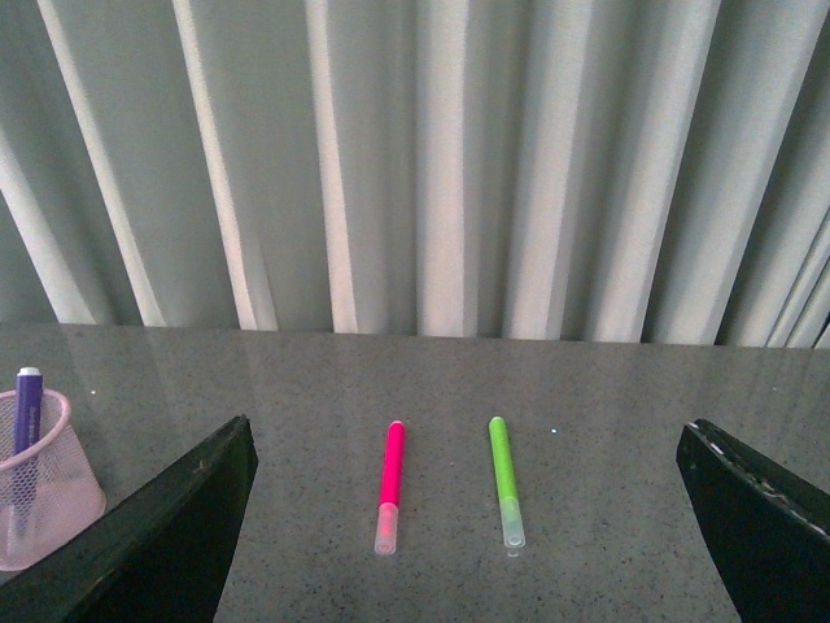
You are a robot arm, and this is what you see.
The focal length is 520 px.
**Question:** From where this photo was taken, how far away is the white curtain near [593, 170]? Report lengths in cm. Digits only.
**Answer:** 57.5

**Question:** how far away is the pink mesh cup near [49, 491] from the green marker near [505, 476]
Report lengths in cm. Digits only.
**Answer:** 33.8

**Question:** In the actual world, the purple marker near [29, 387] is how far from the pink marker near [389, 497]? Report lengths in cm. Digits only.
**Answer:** 27.7

